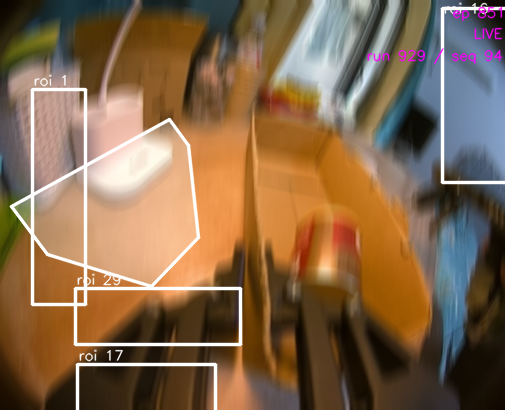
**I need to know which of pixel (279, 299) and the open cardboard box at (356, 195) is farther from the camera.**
open cardboard box at (356, 195)

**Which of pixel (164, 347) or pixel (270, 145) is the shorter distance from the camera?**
pixel (164, 347)

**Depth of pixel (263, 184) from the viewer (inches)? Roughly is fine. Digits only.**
9

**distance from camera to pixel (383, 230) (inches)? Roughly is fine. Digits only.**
6

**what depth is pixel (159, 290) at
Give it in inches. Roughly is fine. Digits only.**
5

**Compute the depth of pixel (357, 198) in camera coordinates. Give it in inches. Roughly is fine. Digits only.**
7

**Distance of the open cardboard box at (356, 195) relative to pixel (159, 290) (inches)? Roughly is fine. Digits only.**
8

